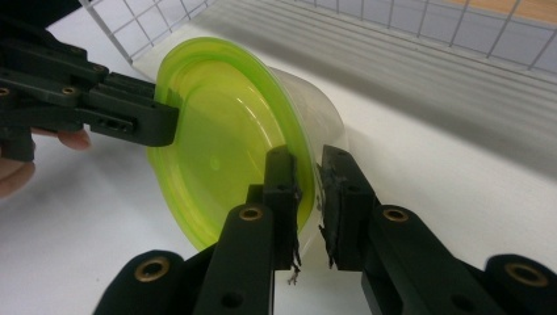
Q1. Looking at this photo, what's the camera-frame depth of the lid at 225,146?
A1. 133 mm.

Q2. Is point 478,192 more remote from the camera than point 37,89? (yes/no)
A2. Yes.

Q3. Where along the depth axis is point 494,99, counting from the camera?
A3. 181 mm.

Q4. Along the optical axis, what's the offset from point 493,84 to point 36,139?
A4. 77 mm.

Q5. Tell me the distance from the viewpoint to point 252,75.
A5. 103 mm.

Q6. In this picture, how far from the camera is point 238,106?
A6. 119 mm.

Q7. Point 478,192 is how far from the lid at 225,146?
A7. 136 mm.

